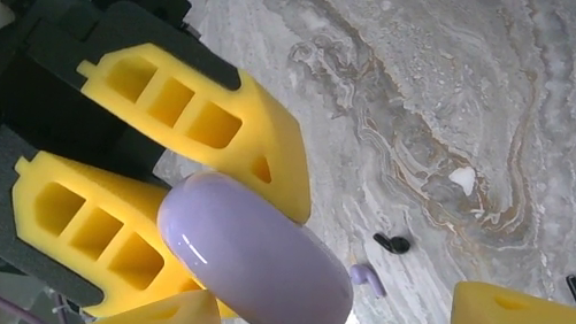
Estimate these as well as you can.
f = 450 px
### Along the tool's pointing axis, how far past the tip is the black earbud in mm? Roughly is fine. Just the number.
206

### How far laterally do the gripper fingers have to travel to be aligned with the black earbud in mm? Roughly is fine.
47 to the right

